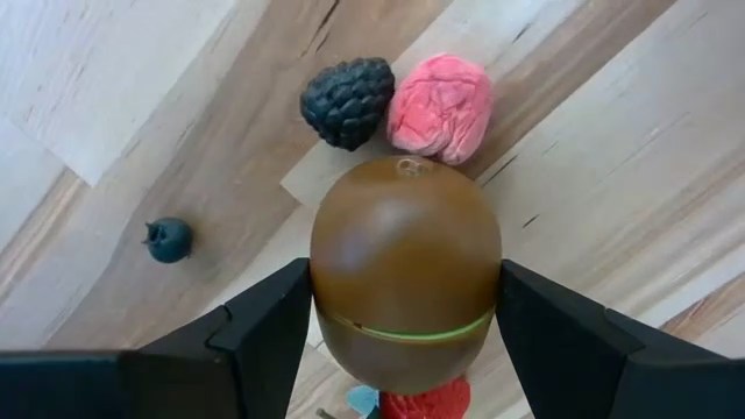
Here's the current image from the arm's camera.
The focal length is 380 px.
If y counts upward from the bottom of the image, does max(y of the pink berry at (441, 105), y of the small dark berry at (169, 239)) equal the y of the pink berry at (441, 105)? yes
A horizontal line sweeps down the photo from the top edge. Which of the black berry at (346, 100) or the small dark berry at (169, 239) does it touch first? the black berry
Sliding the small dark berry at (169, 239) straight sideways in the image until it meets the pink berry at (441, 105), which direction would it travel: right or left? right
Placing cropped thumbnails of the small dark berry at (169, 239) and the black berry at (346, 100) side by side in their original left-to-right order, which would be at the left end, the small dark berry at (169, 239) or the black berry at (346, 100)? the small dark berry
